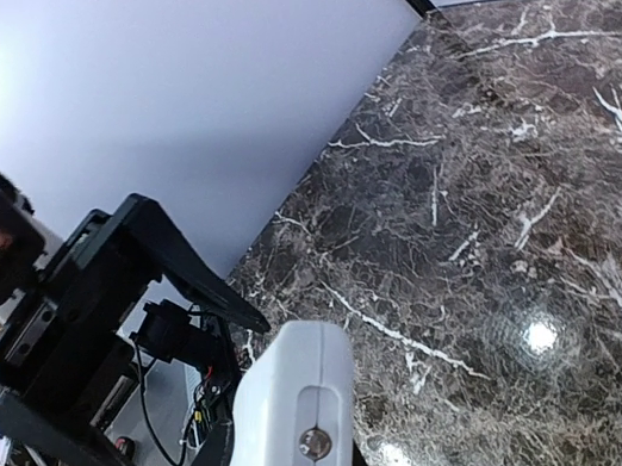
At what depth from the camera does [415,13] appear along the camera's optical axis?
74.9 centimetres

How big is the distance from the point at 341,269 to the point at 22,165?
1.945 feet

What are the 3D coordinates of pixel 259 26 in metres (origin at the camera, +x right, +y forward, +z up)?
(-0.088, 0.665, 0.370)

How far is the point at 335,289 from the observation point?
50.3 cm

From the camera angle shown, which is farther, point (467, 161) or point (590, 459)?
point (467, 161)

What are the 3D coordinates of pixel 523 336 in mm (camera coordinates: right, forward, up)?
(168, 286, -81)

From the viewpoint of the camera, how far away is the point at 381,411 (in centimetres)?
35.0

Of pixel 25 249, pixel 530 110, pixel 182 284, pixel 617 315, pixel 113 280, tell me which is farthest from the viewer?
pixel 530 110

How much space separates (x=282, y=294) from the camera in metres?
0.590

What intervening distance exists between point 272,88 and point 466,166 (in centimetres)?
41.4

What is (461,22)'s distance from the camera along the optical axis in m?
0.595

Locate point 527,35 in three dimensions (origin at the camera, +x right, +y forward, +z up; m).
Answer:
(0.293, 0.450, 0.260)

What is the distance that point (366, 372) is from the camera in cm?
39.3

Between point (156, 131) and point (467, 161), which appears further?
point (156, 131)

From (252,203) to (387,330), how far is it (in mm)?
446

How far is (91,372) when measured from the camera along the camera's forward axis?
0.181 m

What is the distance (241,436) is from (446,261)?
355 mm

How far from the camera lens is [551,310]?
279 mm

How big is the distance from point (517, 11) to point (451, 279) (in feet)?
1.387

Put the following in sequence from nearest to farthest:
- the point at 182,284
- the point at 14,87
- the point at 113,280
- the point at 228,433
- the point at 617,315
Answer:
the point at 228,433
the point at 113,280
the point at 182,284
the point at 617,315
the point at 14,87

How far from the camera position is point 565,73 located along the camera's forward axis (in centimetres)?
37.3

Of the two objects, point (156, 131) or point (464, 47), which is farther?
point (156, 131)

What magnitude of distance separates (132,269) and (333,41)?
25.95 inches
